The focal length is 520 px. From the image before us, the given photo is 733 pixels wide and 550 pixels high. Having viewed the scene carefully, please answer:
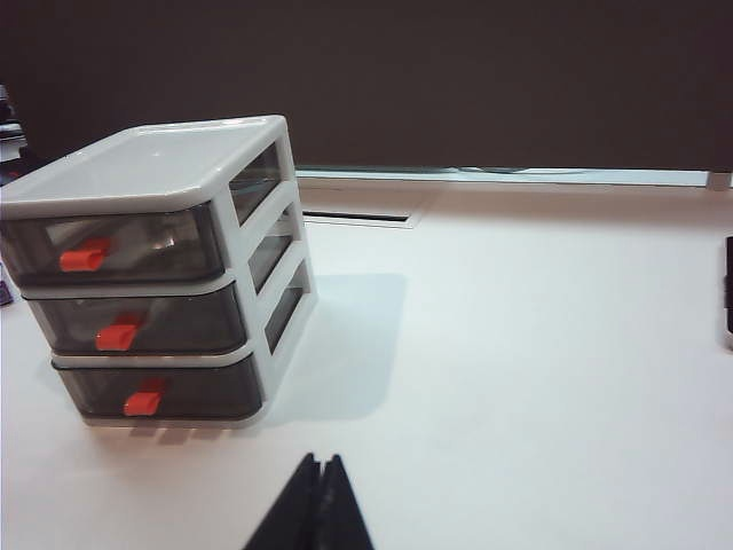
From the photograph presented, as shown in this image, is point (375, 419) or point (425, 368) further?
point (425, 368)

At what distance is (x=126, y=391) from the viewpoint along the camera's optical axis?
1.061 ft

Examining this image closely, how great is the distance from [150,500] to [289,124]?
0.54 metres

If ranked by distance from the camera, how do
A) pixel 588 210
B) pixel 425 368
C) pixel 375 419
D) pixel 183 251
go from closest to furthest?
pixel 183 251
pixel 375 419
pixel 425 368
pixel 588 210

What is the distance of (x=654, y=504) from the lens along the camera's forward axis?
255 mm

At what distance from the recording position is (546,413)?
316mm

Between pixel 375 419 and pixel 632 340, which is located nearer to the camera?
pixel 375 419

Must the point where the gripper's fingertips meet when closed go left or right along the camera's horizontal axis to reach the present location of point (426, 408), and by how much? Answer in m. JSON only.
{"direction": "right", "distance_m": 0.043}

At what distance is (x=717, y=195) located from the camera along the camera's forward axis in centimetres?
56.4

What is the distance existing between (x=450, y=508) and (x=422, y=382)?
0.10m

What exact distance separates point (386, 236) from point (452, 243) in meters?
0.07

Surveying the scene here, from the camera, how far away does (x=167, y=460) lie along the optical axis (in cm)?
31.3

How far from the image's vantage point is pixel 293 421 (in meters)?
0.33

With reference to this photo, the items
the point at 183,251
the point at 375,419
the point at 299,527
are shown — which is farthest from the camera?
the point at 375,419

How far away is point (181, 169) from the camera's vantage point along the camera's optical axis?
29.1cm

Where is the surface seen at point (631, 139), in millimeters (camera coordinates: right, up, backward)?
(281, 146, -569)

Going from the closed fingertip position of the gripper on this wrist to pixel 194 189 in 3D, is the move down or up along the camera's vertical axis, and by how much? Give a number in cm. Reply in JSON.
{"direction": "up", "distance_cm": 7.9}

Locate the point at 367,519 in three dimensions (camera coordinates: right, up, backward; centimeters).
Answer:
(-0.3, -12.5, -26.5)

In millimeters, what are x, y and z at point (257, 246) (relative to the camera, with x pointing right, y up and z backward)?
(-72, 16, -323)

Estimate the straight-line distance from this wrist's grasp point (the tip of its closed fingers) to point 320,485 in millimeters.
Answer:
5

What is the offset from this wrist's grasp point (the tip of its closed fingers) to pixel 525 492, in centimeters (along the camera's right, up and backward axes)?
(8.7, -7.5, -17.3)

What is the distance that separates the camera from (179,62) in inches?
28.54

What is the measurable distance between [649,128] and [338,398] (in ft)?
1.47

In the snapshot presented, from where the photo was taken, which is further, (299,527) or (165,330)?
(165,330)

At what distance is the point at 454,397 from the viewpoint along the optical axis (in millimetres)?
335

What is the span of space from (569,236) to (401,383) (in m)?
0.26

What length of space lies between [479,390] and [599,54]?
0.39 m
